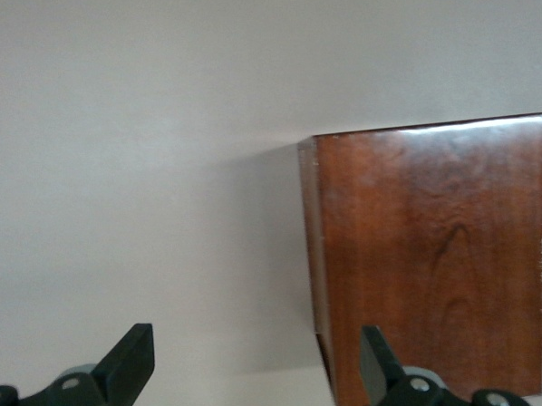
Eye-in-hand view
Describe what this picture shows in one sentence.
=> A glossy reddish-brown wooden box-like object stands against a plain pale surface, with two black gripper fingers visible along the bottom edge.
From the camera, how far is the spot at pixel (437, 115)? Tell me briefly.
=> 23.1 in from the camera.
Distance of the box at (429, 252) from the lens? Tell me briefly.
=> Maybe 15.6 in.
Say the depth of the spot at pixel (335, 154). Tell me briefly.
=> Estimated at 15.0 in.
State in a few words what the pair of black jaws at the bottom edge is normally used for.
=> Grasping and holding objects
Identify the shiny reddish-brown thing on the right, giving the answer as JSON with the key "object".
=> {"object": "wooden box-like object, possibly a cabinet"}
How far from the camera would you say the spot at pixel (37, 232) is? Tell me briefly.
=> About 23.9 in.
